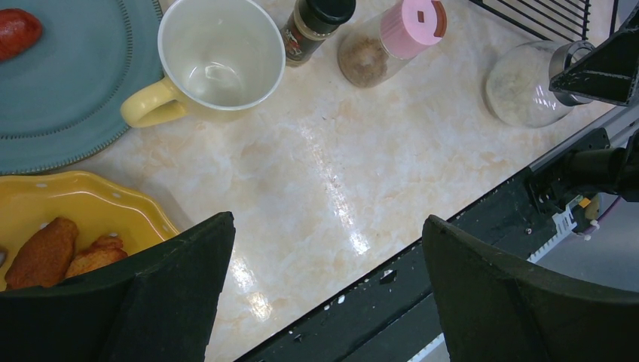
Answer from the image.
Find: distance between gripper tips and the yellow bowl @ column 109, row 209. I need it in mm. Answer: Looks like 214 mm.
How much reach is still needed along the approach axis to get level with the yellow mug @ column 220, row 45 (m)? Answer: 0.181 m from the fingertips.
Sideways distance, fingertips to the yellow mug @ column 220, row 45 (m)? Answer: Probably 0.088 m to the left.
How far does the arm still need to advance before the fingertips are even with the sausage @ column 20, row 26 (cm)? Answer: Looks like 15.2 cm.
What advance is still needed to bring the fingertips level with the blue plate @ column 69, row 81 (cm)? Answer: 14.6 cm forward.
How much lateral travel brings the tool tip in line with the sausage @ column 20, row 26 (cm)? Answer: My estimate is 21.8 cm to the left.
